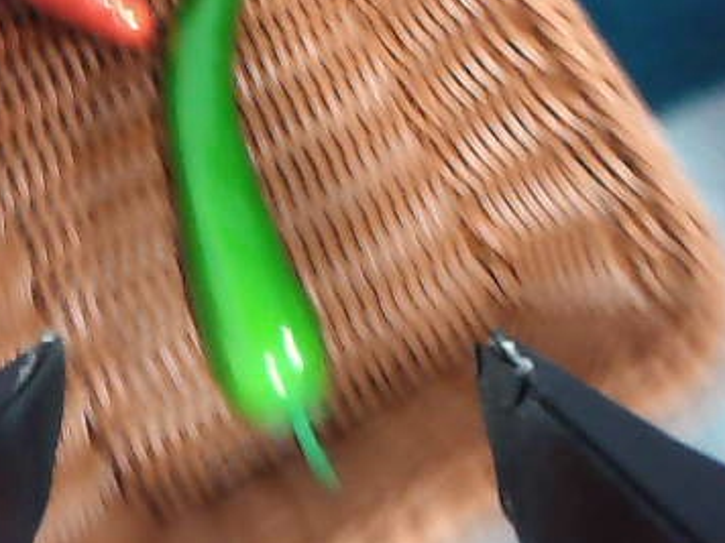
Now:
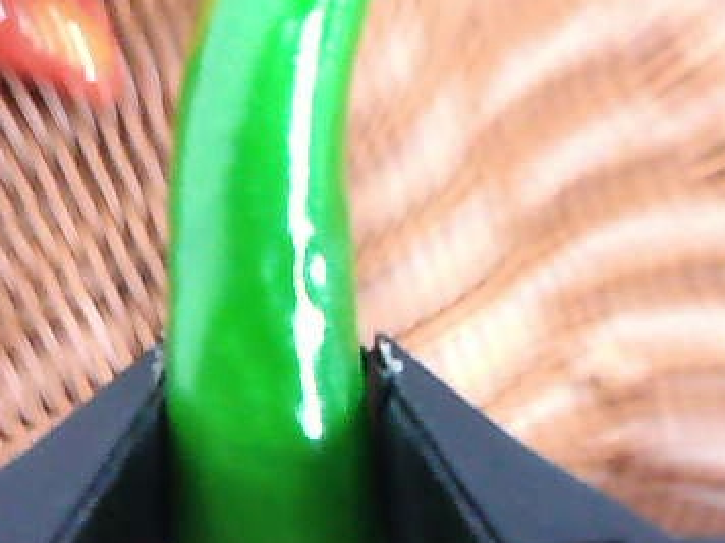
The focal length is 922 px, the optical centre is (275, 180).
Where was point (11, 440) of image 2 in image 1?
[81, 294]
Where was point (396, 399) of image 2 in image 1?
on the gripper
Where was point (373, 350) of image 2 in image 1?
on the gripper
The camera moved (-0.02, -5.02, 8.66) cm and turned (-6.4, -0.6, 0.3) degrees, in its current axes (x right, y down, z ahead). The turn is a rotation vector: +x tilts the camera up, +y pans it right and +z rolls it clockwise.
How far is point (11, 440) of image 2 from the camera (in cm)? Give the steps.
Same point in image 1: (81, 294)
Lens distortion: small
Corrected for the turn = (81, 294) rotated by (6.4, 0.6, -0.3) degrees = (93, 191)
Parallax in y = 191 − 440 = -249 px
Pixels from centre = 191 − 180 = 11 px
Depth = (focal length × move down − pixels from centre × move ahead) / parallax = (922 × (-5.02) − 11 × 8.66) / (-249) = (-4628.44 − 95.26) / (-249) = -4723.7 / (-249) = 19.0 cm
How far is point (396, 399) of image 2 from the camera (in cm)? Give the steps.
Same point in image 1: it moves with the camera, so can't triangulate
Depth ≈ 10.9 cm
